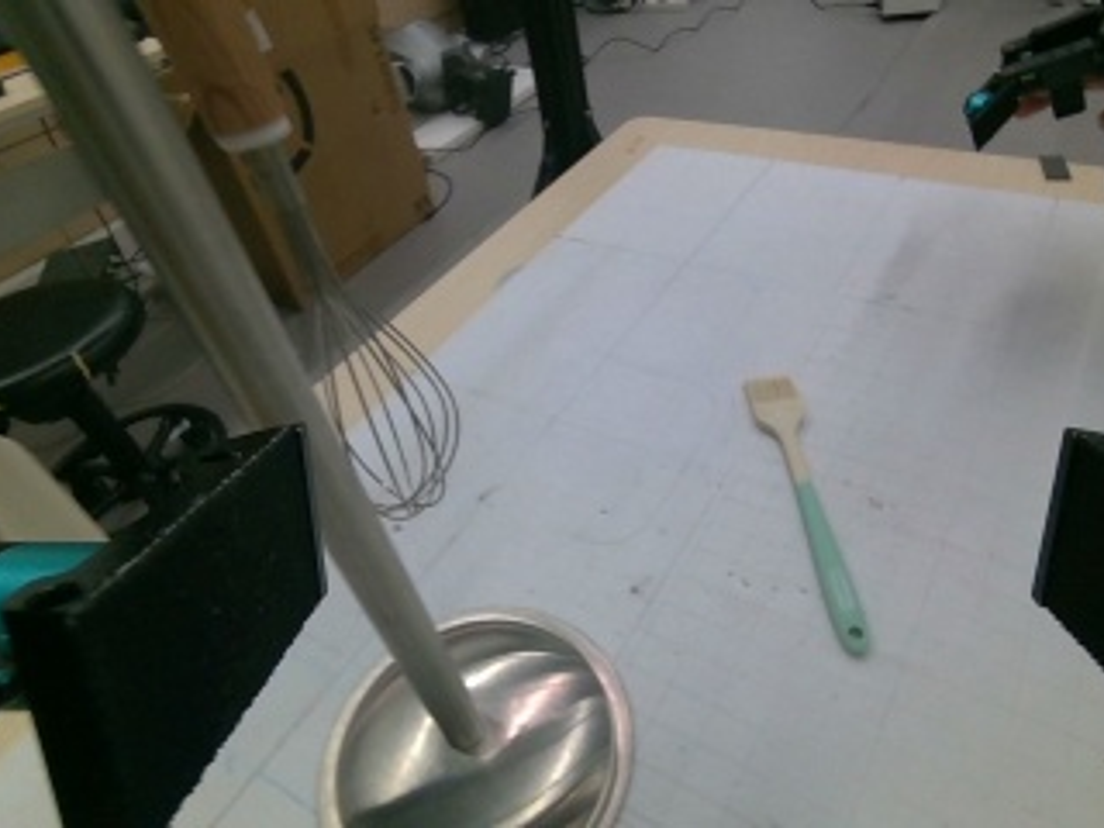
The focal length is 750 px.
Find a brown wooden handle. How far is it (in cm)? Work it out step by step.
Location: (229, 98)
Opposite edges: (191, 81), (256, 49)
Apparent span = √((256 − 191)² + (81 − 49)²) = 72 px
Real span ≈ 1.8 cm
Distance from the camera = focal length × real span / apparent span = 750 × 1.8 / 72 = 18.8 cm
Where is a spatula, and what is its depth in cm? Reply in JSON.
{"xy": [777, 405], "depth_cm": 48.3}
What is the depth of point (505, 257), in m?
0.67
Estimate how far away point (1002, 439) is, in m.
0.45
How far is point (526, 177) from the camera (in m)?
2.16
